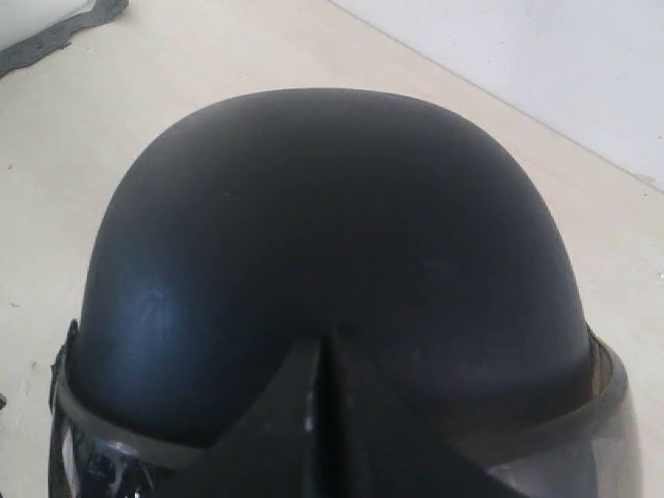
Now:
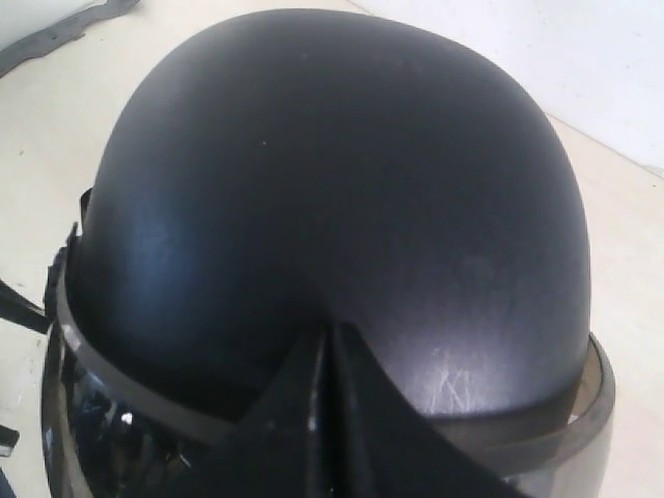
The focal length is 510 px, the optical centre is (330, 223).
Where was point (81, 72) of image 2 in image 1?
[69, 82]
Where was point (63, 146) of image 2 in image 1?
[53, 159]
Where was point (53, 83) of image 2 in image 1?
[41, 94]
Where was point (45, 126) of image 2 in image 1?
[34, 138]
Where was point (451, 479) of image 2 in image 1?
on the gripper
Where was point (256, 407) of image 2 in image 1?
on the gripper
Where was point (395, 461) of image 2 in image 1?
on the gripper
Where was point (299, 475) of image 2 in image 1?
on the gripper
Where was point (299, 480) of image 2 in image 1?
on the gripper
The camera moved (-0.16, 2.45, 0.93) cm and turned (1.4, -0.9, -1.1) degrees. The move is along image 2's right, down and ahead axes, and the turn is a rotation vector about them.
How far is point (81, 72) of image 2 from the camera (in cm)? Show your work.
Match in image 1: (69, 82)
Lens distortion: small
With the camera's turn undone = (69, 82) rotated by (-1.4, 0.9, 1.1) degrees = (83, 92)
Shift in y = 92 - 72 = 20 px
Pixels from centre = 92 - 223 = -131 px
Depth = (focal length * move down - pixels from centre * move ahead) / shift = (510 * 2.45 - (-131) * 0.93) / 20 = (1249.5 - (-121.83)) / 20 = 1371.33 / 20 = 68.6 cm
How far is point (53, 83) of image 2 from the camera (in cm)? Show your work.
Match in image 1: (41, 94)
Lens distortion: small
With the camera's turn undone = (41, 94) rotated by (-1.4, 0.9, 1.1) degrees = (56, 103)
Shift in y = 103 - 83 = 20 px
Pixels from centre = 103 - 223 = -120 px
Depth = (focal length * move down - pixels from centre * move ahead) / shift = (510 * 2.45 - (-120) * 0.93) / 20 = (1249.5 - (-111.6)) / 20 = 1361.1 / 20 = 68.1 cm
